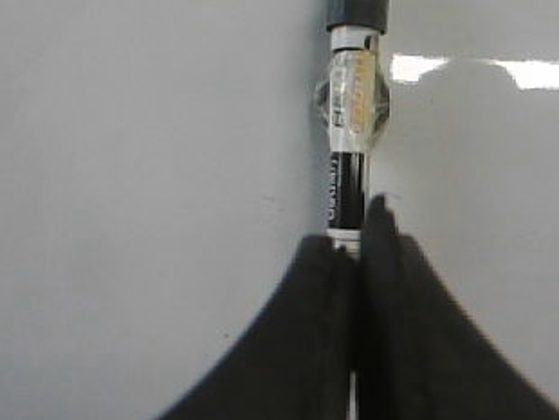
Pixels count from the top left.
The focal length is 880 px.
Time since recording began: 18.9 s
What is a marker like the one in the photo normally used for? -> It is used for writing or drawing.
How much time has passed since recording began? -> 18.9 s
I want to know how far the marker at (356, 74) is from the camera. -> 29.7 cm
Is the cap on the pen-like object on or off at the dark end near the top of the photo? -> It's on
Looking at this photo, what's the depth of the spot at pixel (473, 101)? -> 34.9 cm
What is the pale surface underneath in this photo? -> It's under the marker and the gripper
